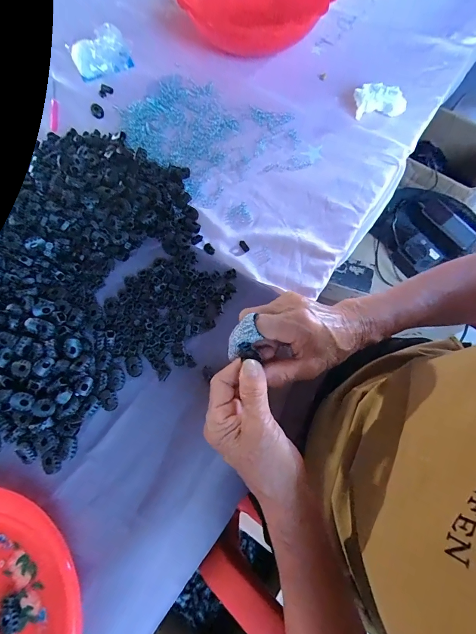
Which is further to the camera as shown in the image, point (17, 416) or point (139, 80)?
point (139, 80)

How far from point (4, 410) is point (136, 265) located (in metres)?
0.207

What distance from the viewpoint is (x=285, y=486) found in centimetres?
24.0

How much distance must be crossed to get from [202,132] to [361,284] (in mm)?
483

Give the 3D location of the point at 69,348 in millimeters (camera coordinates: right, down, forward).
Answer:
(-182, 34, 348)

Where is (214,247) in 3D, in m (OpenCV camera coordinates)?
(-0.030, -0.087, 0.407)

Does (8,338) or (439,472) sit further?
(8,338)

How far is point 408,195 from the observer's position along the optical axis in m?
0.780

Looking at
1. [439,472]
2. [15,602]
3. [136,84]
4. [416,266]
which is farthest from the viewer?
[416,266]

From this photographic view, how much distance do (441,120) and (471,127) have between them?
0.270ft

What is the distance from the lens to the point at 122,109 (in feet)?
1.631

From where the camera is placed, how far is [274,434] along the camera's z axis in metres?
0.243

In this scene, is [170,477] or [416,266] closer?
[170,477]

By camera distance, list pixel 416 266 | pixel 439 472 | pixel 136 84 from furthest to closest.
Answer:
pixel 416 266
pixel 136 84
pixel 439 472

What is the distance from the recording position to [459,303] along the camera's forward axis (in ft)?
1.056

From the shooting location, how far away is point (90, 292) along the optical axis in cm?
38.2

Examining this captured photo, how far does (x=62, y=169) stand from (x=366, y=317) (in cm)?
39.9

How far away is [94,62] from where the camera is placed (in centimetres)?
50.2

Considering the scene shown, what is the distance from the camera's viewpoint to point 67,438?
0.328 metres

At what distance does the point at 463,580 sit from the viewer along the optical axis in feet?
0.524

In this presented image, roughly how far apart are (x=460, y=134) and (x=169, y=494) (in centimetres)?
111.9

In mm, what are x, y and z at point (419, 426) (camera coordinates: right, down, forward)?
(135, 81, 241)

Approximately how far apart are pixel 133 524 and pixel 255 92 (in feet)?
1.948
